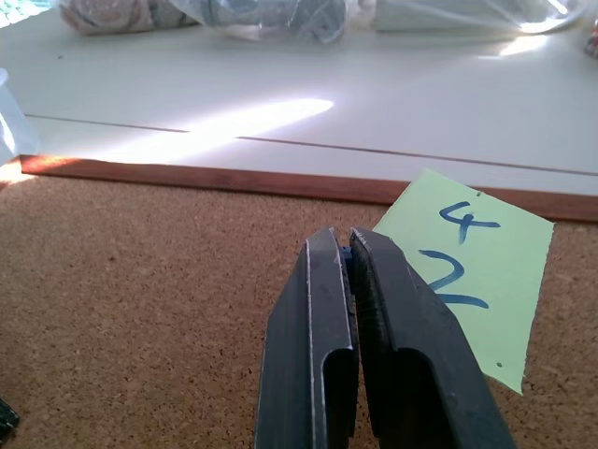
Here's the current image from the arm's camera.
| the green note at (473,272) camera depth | 0.123 meters |
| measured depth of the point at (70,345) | 0.146 meters |
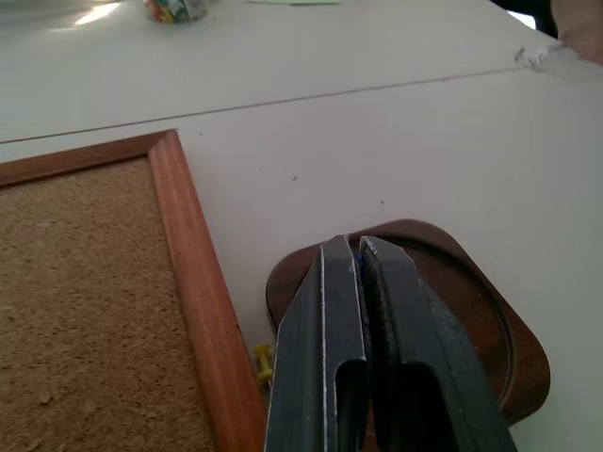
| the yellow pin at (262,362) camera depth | 0.132 meters |
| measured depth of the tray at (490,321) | 0.146 meters |
